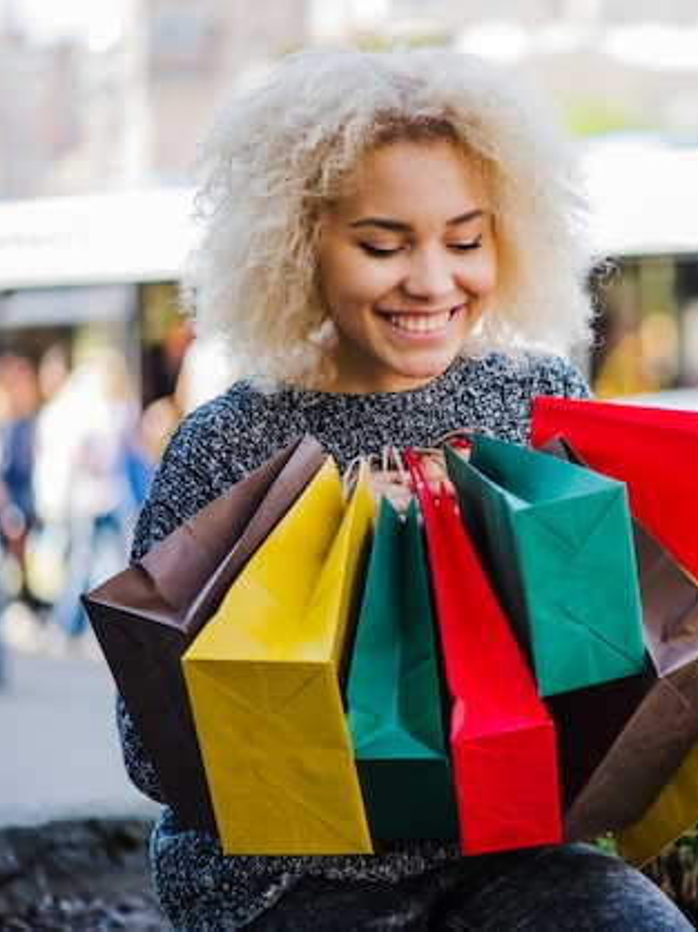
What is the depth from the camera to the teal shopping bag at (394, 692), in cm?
207.4
